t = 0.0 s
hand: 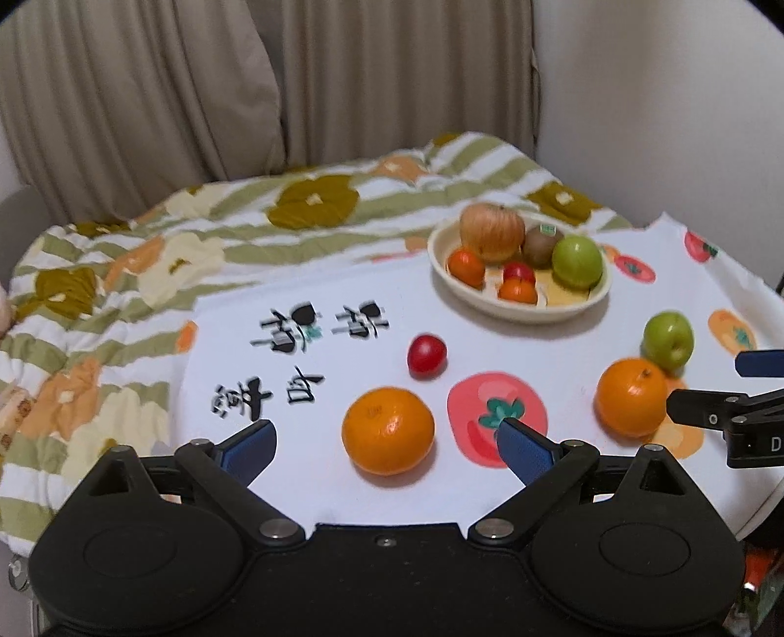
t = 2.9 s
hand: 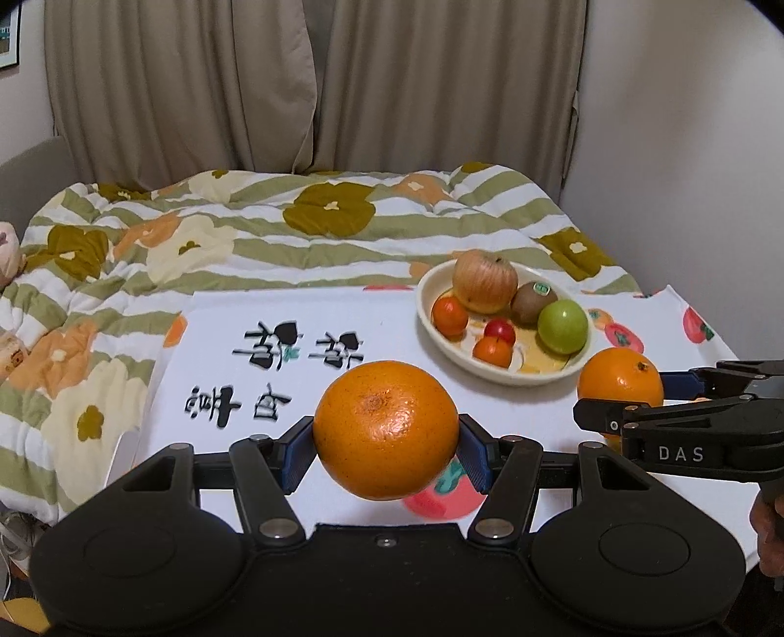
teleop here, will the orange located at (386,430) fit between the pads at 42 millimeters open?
no

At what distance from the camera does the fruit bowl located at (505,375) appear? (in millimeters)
297 millimeters

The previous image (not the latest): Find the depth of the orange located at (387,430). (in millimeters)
210 millimeters

